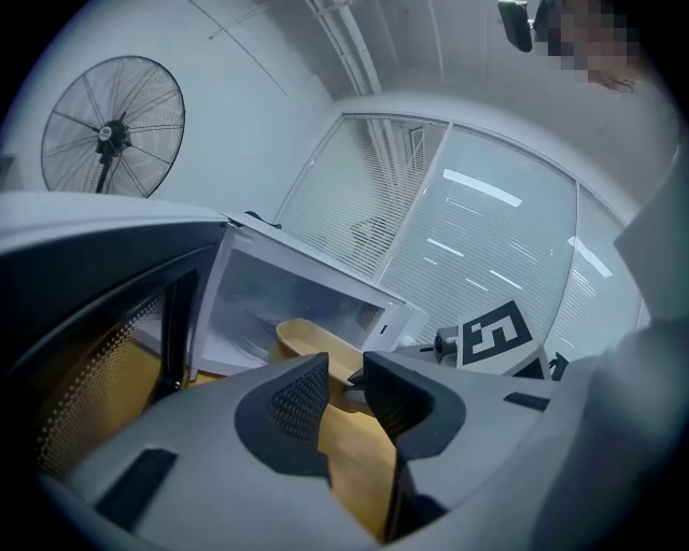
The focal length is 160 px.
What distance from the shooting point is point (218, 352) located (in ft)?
0.67

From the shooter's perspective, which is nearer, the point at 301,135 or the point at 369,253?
the point at 369,253

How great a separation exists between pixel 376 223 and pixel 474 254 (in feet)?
2.02

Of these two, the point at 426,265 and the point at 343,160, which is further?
the point at 343,160

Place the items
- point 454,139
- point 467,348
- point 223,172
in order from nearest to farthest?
point 467,348 < point 454,139 < point 223,172

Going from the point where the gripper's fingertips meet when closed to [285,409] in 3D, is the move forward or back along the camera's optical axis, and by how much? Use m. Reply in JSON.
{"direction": "back", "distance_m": 0.049}

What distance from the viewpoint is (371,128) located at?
1164 mm

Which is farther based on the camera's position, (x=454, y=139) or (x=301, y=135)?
(x=301, y=135)

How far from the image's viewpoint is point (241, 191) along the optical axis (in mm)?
1129

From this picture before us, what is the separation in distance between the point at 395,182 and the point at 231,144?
1.29m

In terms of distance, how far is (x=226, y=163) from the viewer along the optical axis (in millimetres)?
954

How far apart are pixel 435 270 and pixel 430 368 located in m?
0.90

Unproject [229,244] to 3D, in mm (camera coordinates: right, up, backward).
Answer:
(-128, 33, -157)

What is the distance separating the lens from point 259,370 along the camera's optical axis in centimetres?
7.4

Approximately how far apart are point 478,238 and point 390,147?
93.6cm

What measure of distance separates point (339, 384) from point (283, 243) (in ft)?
0.59

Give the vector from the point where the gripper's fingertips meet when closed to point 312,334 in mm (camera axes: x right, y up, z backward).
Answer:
(-67, -56, -174)

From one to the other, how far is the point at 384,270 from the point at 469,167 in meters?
0.91

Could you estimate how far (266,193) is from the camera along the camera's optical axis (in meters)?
1.27

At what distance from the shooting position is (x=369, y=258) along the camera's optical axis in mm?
1004

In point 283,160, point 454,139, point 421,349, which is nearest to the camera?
point 421,349

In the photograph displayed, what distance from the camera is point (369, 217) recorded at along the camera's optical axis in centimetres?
104.5

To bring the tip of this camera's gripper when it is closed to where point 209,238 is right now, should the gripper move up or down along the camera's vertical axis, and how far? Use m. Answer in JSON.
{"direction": "up", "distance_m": 0.083}

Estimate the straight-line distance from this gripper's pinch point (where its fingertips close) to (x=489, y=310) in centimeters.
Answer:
12.1

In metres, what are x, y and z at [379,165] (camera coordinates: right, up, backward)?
(0.259, 0.826, -1.079)

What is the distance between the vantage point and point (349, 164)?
119.4 centimetres

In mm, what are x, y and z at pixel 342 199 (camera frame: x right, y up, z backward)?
(-17, 564, -1159)
